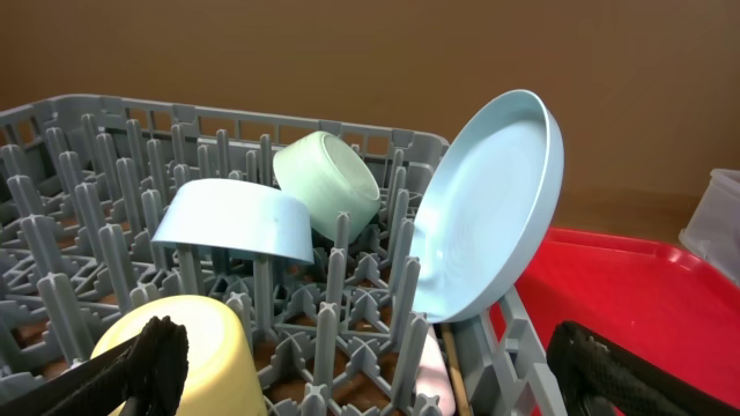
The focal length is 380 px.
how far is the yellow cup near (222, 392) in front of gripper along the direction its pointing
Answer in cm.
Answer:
2.8 cm
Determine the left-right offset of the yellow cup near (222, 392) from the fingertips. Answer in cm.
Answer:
5.7 cm left
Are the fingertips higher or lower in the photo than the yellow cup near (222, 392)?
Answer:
higher
